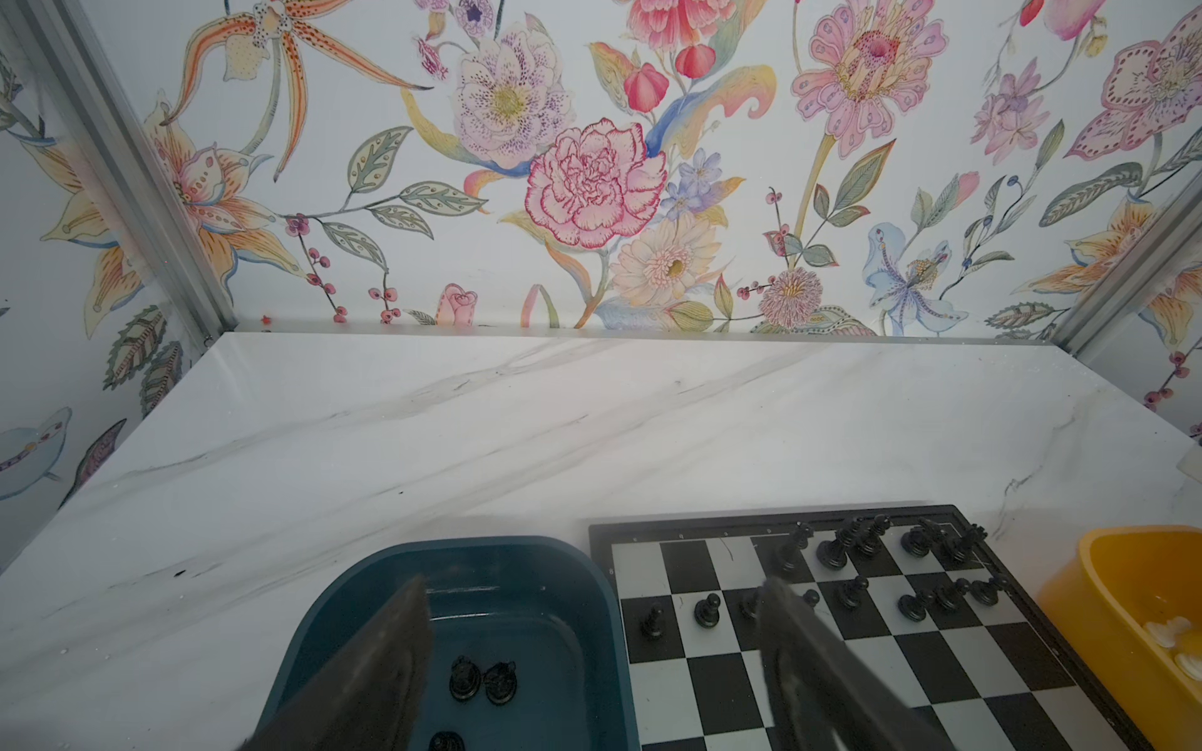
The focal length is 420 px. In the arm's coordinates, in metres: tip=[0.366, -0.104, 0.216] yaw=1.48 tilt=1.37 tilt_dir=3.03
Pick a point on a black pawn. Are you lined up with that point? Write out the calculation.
Black pawn: pixel (707, 614)
Spot straight below the gripper: below the picture
Offset right in the picture ≈ 0.092 m
Offset up in the picture ≈ 0.077 m
Picture right, in the arm's axes = (cos(yaw), sin(yaw)) = (cos(1.48), sin(1.48)) = (0.091, 0.996)
Picture up, in the arm's axes = (-sin(yaw), cos(yaw)) = (-0.996, 0.091)
Move = offset right · picture right + offset up · picture up = 0.092 · (0.091, 0.996) + 0.077 · (-0.996, 0.091) = (-0.068, 0.099) m
Goal = tip + move = (0.366, -0.104) + (-0.068, 0.099) = (0.298, -0.005) m
Distance to move = √((-0.068)² + 0.099²) = 0.120 m
Lined up (within 0.02 m)? 0.120 ≥ 0.02, so no
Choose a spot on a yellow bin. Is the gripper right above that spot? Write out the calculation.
Yellow bin: pixel (1087, 592)
Spot straight below the gripper: below the picture
Offset right in the picture ≈ 0.340 m
Offset up in the picture ≈ 0.085 m
Picture right, in the arm's axes = (cos(yaw), sin(yaw)) = (cos(1.48), sin(1.48)) = (0.091, 0.996)
Picture up, in the arm's axes = (-sin(yaw), cos(yaw)) = (-0.996, 0.091)
Move = offset right · picture right + offset up · picture up = 0.340 · (0.091, 0.996) + 0.085 · (-0.996, 0.091) = (-0.054, 0.346) m
Goal = tip + move = (0.366, -0.104) + (-0.054, 0.346) = (0.312, 0.242) m
Distance to move = √((-0.054)² + 0.346²) = 0.350 m
Lined up (within 0.02 m)? 0.350 ≥ 0.02, so no
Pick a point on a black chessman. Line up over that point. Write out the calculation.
Black chessman: pixel (870, 546)
Spot straight below the gripper: below the picture
Offset right in the picture ≈ 0.229 m
Offset up in the picture ≈ 0.127 m
Picture right, in the arm's axes = (cos(yaw), sin(yaw)) = (cos(1.48), sin(1.48)) = (0.091, 0.996)
Picture up, in the arm's axes = (-sin(yaw), cos(yaw)) = (-0.996, 0.091)
Move = offset right · picture right + offset up · picture up = 0.229 · (0.091, 0.996) + 0.127 · (-0.996, 0.091) = (-0.106, 0.240) m
Goal = tip + move = (0.366, -0.104) + (-0.106, 0.240) = (0.260, 0.136) m
Distance to move = √((-0.106)² + 0.240²) = 0.262 m
Already lined up (within 0.02 m)? 0.262 ≥ 0.02, so no
